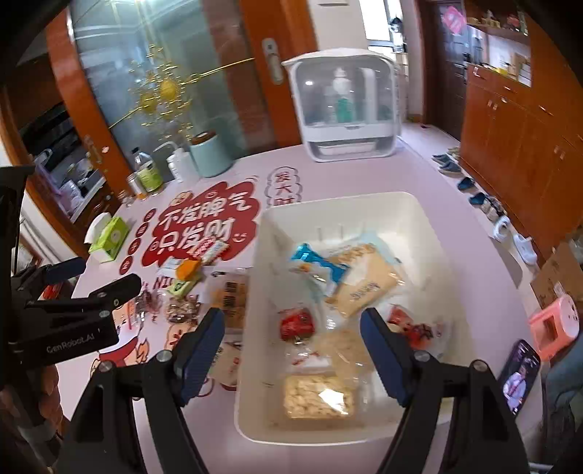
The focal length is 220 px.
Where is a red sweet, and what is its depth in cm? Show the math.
Pixel: (297, 325)
Opposite edges: (279, 326), (315, 324)
Span in the image = √((315 − 279)² + (326 − 324)²) = 36 px
True span ≈ 4.6 cm
Distance = focal length × true span / span in the image = 220 × 4.6 / 36 = 28.1 cm
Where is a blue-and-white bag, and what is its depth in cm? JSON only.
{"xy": [321, 266], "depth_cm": 28.8}
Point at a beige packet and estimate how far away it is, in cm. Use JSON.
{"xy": [364, 284], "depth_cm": 28.9}
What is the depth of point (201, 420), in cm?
22.9
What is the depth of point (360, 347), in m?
0.232
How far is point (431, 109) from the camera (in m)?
2.151
